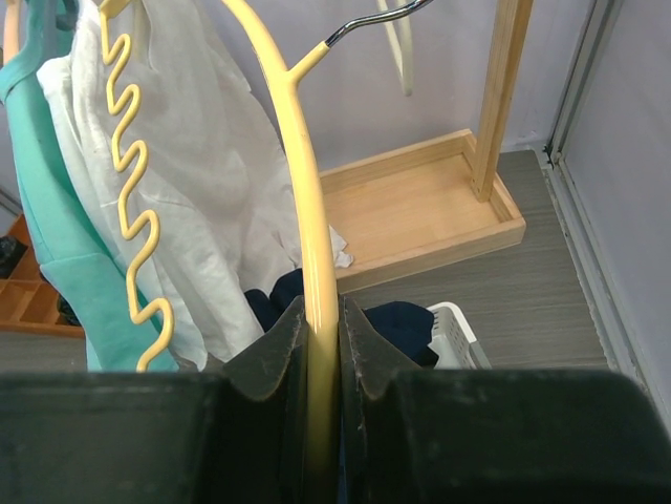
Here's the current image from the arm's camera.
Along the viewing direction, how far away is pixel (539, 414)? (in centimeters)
Roughly 3.1 cm
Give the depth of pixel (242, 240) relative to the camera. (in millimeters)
Roughly 563 mm
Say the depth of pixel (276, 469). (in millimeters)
Roughly 64 mm
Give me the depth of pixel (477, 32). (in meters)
Roughly 0.619 m
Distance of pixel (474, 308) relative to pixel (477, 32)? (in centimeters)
Roughly 41.9 cm
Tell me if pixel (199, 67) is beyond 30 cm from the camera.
Yes
